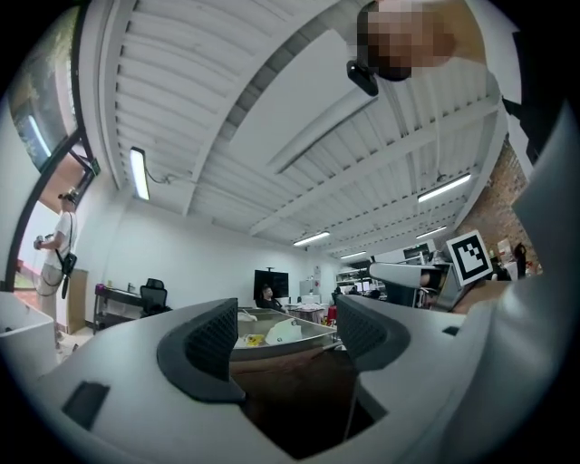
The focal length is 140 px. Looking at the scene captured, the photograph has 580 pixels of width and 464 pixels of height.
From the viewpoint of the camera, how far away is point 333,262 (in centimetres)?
567.4

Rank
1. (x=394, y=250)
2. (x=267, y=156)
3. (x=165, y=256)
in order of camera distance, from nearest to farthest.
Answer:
(x=267, y=156)
(x=165, y=256)
(x=394, y=250)

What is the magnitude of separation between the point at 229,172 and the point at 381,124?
2255 mm

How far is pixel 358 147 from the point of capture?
160.2 cm

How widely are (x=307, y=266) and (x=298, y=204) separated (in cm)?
345.2

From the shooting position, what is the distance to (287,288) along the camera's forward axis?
3.81 metres

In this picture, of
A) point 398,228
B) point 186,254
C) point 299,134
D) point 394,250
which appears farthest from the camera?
point 394,250

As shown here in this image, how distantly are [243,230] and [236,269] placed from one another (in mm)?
1183

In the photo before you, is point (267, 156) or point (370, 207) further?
point (370, 207)

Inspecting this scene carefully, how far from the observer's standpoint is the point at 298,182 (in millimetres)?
2296

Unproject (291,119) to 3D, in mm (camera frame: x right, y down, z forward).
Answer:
(29, -1002, 1039)

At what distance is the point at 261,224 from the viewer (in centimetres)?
352.3

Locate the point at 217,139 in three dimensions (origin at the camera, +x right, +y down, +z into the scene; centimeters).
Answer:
(-90.0, -116.6, 145.3)

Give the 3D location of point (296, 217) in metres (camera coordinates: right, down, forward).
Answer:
(0.216, -0.320, 3.404)

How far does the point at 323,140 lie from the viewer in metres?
1.56

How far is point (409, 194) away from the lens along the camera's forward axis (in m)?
2.43

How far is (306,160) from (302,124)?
790 mm

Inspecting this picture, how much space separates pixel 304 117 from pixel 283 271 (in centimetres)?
421.9

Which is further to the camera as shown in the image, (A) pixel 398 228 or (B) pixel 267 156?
(A) pixel 398 228

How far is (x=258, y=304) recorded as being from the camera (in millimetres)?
2672

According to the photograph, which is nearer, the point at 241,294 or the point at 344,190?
the point at 344,190

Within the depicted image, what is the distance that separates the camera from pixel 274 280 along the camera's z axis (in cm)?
350.5

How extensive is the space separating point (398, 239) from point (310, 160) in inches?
182.50
